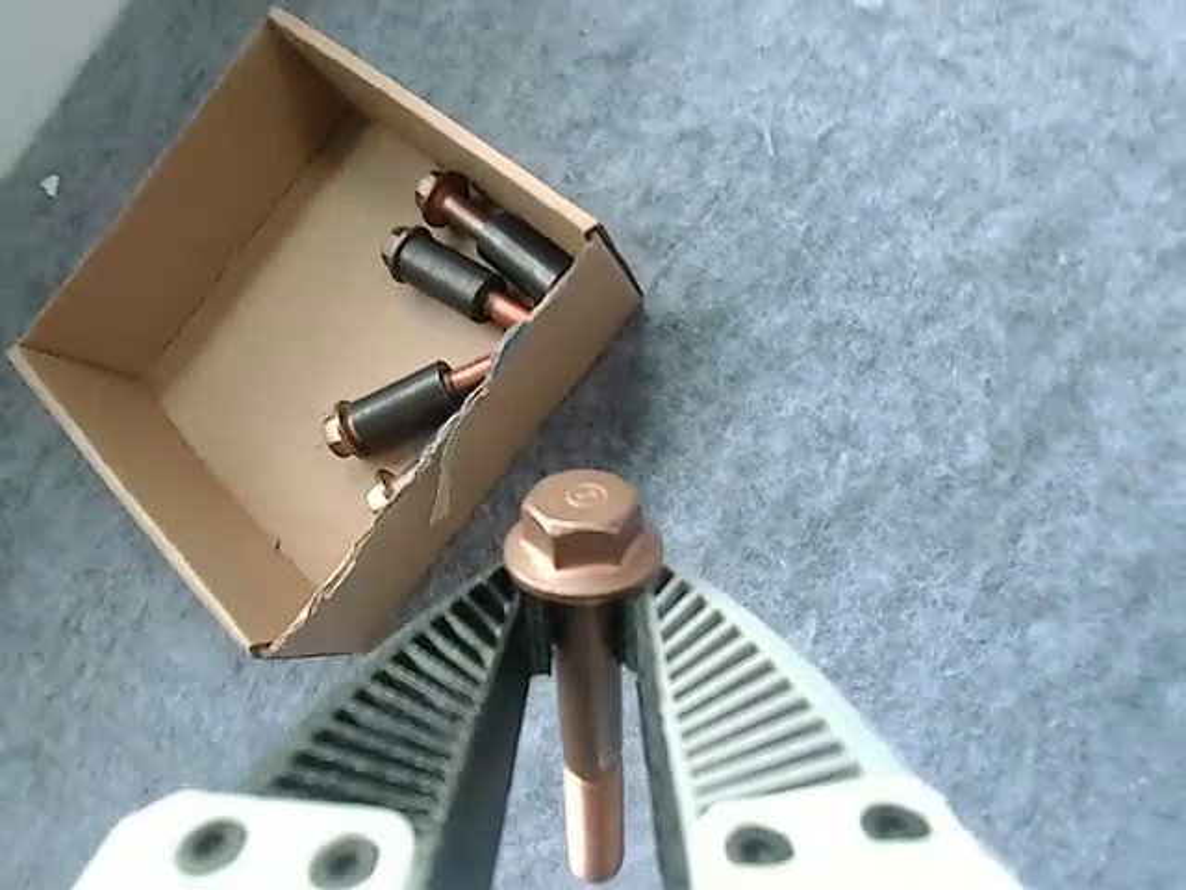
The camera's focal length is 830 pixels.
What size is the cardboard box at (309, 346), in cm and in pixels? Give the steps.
True size ≈ 14.9 cm
Edges: (157, 544), (472, 136)
Size in pixels = √((472 - 157)² + (544 - 136)²) = 515 px
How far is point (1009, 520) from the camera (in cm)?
22.1
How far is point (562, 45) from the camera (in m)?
0.300
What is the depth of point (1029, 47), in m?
0.247
